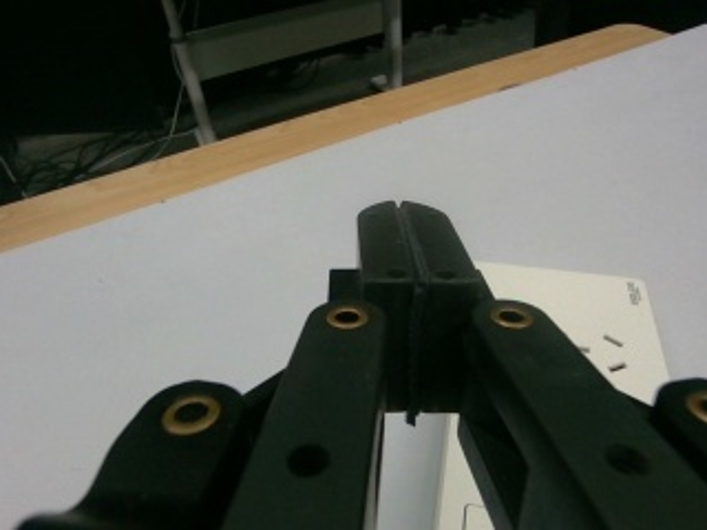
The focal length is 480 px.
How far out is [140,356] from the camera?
253mm

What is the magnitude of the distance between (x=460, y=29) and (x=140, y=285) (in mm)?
2726

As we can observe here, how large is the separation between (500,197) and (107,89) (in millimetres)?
1774

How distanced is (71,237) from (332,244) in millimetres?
184

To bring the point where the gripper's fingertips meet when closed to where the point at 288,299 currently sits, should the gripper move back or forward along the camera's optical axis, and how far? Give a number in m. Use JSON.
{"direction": "forward", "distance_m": 0.163}

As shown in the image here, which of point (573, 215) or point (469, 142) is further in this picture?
point (469, 142)

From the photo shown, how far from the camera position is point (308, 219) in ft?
1.081

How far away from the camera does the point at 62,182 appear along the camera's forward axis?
1.700 m

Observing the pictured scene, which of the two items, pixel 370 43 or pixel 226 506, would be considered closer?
pixel 226 506

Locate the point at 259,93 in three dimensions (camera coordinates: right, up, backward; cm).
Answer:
(-40.4, 73.9, -207.7)

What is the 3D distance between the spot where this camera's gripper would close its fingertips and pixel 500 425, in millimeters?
45

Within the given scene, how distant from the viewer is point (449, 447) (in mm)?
180

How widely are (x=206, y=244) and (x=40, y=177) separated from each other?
178.6 cm

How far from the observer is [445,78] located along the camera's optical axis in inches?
20.81

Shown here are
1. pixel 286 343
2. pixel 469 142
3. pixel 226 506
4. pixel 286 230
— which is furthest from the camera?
pixel 469 142

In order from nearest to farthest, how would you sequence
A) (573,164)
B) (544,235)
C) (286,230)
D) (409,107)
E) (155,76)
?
(544,235)
(286,230)
(573,164)
(409,107)
(155,76)

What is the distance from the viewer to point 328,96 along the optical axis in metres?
2.029

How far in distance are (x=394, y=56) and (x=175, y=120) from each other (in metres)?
0.869

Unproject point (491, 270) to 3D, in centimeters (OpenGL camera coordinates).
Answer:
(7.1, -0.3, -24.4)

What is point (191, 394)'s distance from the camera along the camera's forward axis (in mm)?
65

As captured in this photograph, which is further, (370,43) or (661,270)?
(370,43)

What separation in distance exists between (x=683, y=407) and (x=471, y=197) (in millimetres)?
284

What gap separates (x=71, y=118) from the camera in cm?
175.8

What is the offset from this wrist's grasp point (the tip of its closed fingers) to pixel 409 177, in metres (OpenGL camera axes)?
(0.030, 0.067, -0.247)

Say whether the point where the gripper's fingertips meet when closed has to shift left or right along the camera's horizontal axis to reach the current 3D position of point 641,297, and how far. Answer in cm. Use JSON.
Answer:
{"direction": "right", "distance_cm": 12.5}

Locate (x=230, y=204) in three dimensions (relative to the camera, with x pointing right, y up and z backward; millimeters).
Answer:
(-89, 44, -350)

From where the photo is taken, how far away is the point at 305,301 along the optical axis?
27.3 cm
